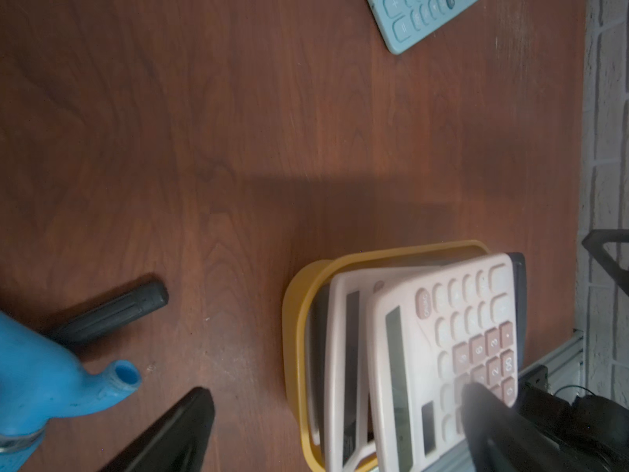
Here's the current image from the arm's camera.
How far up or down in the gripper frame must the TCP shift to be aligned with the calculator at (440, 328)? 1.1 in down
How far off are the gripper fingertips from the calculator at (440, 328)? Approximately 3.5 in
